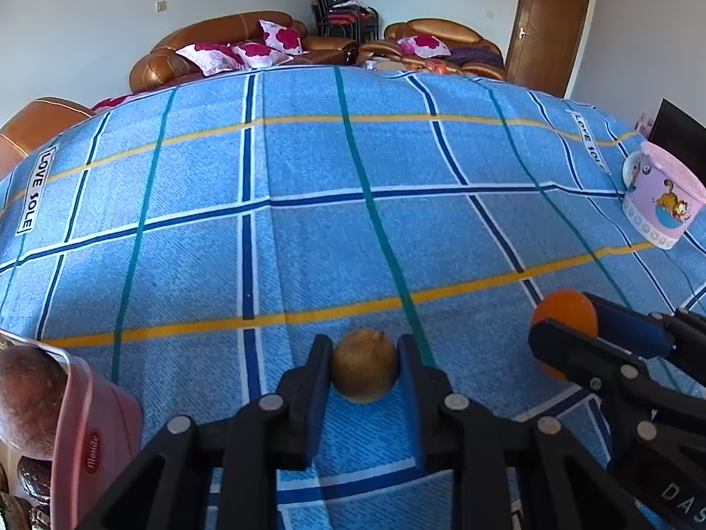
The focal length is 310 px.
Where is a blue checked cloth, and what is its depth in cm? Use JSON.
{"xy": [323, 224], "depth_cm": 17.7}
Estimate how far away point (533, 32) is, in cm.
253.9
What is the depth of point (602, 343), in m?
0.084
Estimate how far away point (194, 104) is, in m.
0.208
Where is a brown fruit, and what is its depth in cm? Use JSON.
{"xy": [366, 366], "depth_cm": 10.4}
